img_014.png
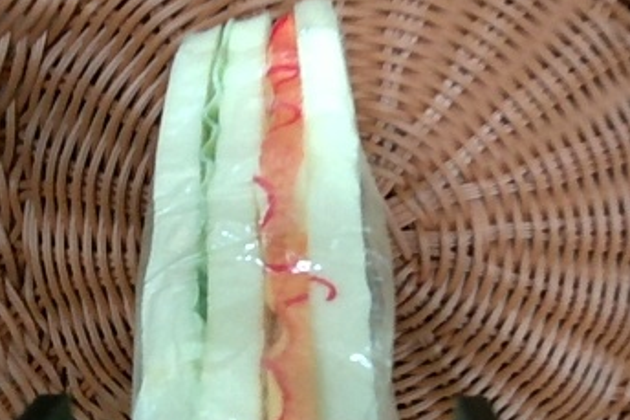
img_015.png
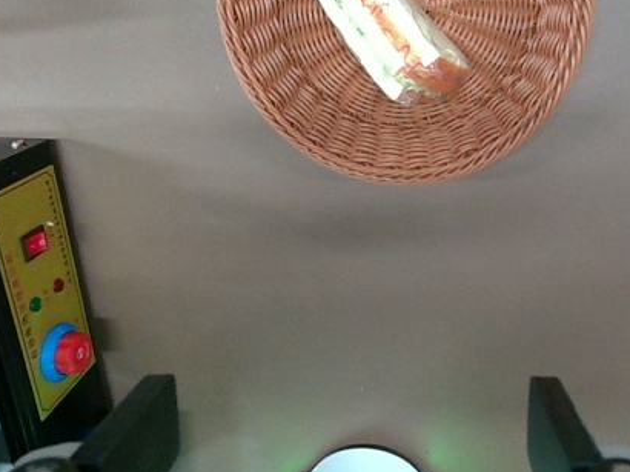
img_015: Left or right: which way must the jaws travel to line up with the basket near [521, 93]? Right.
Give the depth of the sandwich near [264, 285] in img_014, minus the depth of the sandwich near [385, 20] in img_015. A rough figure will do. -11 in.
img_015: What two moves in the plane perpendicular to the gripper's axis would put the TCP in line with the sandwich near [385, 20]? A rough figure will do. 0 in to the right and 5 in up.
